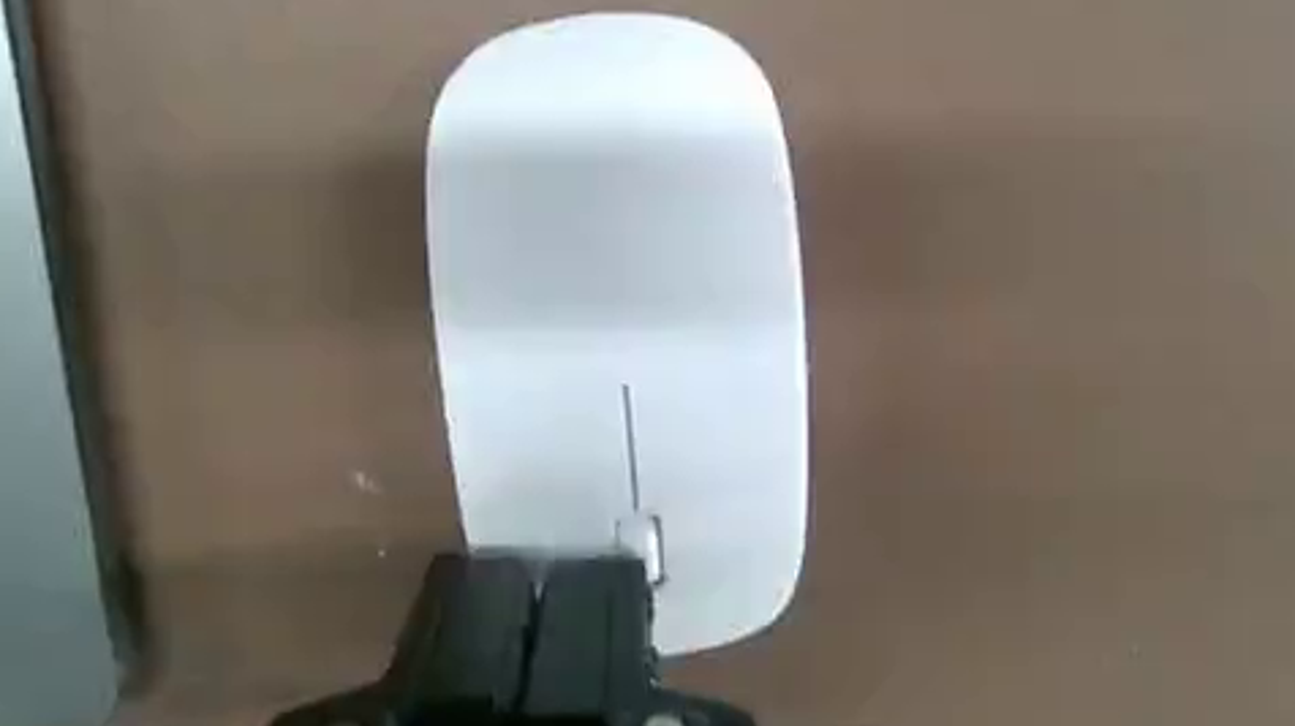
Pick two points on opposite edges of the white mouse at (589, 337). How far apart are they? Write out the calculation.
Real size ~ 6.0 cm
Edges: (438, 349), (804, 321)
Apparent size = sqrt((804 - 438)**2 + (349 - 321)**2) = 367 px
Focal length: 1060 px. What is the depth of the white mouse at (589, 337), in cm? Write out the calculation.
Depth = focal length * real size / apparent size = 1060 * 6.0 / 367 = 17.3 cm
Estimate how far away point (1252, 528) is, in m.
0.195
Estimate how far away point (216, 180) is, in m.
0.175
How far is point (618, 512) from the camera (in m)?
0.177
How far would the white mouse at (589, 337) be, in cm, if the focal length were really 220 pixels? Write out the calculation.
Depth = focal length * real size / apparent size = 220 * 6.0 / 367 = 3.6 cm
